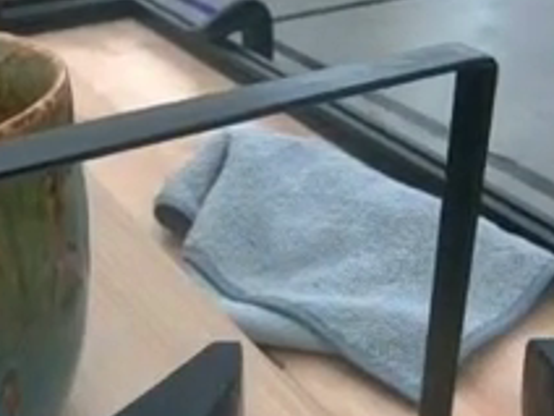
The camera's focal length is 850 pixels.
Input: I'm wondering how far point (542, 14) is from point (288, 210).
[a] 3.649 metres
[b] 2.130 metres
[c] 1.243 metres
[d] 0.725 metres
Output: a
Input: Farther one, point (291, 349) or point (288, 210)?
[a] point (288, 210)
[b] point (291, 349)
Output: a
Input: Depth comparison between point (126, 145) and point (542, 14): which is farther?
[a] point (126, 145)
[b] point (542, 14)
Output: b
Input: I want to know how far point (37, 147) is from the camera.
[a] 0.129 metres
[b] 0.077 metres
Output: a
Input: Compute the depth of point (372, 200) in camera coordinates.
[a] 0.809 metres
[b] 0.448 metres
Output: b
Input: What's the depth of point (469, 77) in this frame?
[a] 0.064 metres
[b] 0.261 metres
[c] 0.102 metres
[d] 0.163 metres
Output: d
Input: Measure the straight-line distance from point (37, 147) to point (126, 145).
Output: 0.013 metres.
